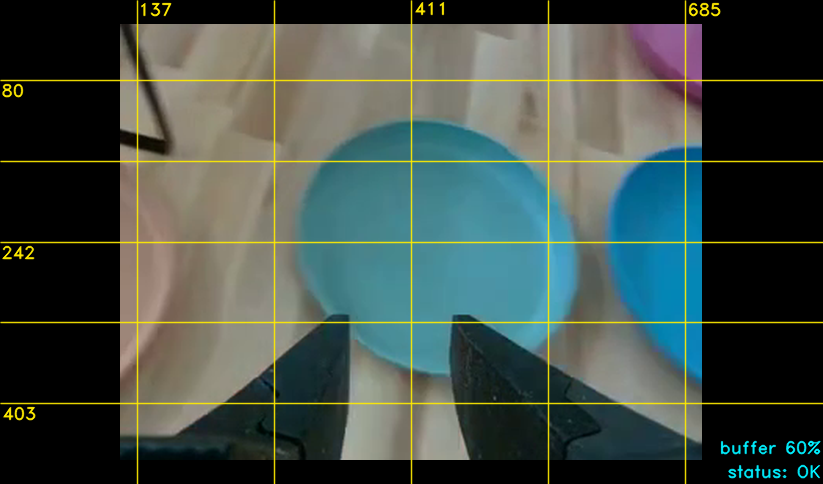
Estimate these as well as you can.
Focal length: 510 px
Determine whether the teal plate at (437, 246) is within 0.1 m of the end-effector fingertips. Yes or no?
No.
